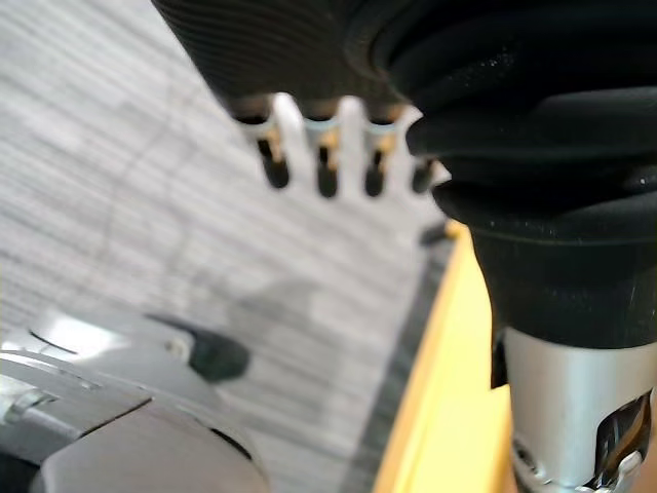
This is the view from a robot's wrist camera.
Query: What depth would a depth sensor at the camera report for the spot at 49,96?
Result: ~48.8 cm
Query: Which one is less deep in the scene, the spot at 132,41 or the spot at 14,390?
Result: the spot at 14,390
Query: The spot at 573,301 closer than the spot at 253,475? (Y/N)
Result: Y
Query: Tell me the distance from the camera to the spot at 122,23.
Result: ~55.6 cm
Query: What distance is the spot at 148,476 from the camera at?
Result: ~8.3 cm
